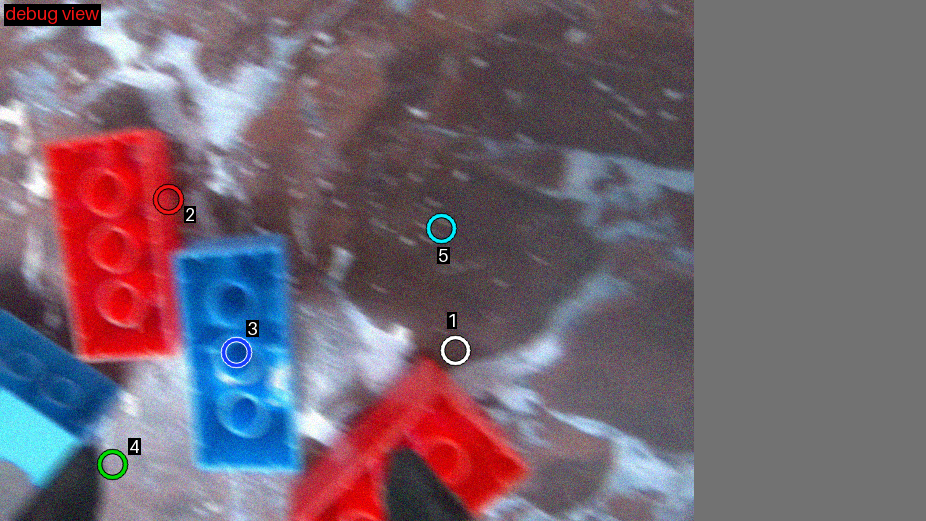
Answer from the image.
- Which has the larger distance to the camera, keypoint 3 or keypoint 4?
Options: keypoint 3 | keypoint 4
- keypoint 4
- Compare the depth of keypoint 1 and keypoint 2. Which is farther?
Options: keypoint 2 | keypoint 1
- keypoint 1
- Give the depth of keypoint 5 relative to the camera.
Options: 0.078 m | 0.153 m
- 0.153 m
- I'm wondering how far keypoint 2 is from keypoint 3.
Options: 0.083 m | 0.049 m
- 0.049 m
